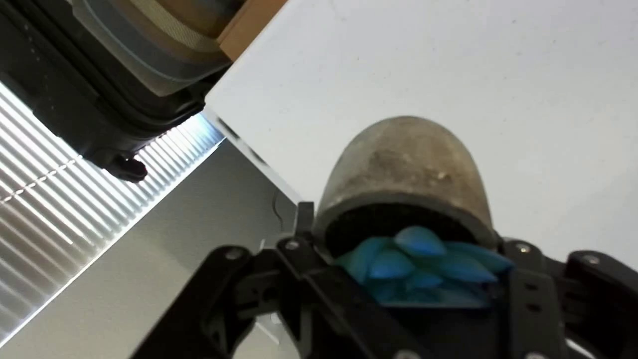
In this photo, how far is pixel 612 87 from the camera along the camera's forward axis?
0.222 meters

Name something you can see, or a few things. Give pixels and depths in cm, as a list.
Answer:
- flowerpot (406,160): 11.6 cm
- blue-green succulent (424,265): 10.3 cm

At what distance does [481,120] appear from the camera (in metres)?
0.252

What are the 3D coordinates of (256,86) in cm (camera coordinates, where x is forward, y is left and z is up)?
(28.3, 4.9, 7.3)

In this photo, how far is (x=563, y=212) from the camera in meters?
0.271

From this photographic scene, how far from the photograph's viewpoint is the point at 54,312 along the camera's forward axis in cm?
49.5

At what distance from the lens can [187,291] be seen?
0.096m

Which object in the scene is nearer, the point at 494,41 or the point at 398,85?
the point at 494,41

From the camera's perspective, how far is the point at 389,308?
97 millimetres

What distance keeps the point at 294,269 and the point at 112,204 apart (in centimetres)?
63.5

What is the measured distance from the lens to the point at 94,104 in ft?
1.740

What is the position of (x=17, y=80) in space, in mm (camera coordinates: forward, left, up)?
(519, 429, 143)

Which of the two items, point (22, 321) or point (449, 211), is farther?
point (22, 321)

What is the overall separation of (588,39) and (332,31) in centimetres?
15.2

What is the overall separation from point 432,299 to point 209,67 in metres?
0.356

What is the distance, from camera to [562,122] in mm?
239

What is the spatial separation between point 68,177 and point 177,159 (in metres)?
0.209

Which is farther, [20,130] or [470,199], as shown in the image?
[20,130]
